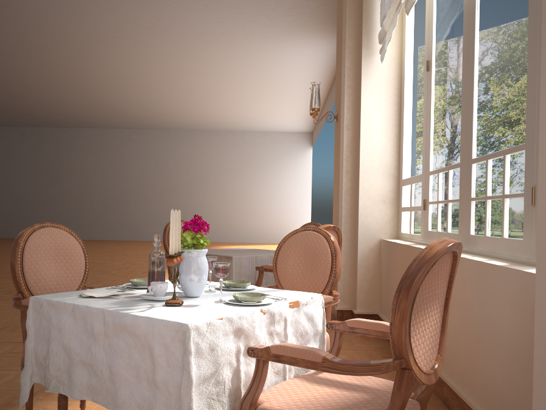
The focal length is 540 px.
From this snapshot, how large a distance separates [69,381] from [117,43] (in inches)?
351

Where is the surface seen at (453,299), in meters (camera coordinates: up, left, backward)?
(-0.48, -0.92, -2.73)

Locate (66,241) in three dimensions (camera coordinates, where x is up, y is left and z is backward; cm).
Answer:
(-18, 99, -259)

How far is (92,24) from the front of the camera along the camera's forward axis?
8.75 metres

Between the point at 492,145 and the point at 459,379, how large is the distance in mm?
1167

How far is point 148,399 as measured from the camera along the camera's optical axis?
1.57 m

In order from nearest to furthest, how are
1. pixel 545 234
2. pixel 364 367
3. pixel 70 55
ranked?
pixel 545 234 < pixel 364 367 < pixel 70 55

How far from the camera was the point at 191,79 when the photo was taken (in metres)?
12.2

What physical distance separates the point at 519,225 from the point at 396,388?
4.20 ft

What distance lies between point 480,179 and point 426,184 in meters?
1.01

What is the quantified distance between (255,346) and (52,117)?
57.8ft

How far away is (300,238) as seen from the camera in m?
2.80

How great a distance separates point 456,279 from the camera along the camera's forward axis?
2.70 m

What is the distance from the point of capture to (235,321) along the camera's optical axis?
1660mm

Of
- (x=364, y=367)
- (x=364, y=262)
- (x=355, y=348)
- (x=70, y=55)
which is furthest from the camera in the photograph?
(x=70, y=55)

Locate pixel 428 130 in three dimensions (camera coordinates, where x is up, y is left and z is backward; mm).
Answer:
(531, -1103, -3849)

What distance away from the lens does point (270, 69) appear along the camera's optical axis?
11.2m

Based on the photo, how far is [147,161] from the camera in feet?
63.8

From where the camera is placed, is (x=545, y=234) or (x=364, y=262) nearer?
(x=545, y=234)

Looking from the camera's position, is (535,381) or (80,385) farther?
(80,385)

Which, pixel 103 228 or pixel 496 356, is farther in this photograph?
pixel 103 228

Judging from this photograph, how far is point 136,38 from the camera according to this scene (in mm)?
9436

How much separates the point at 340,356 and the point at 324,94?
10390 mm
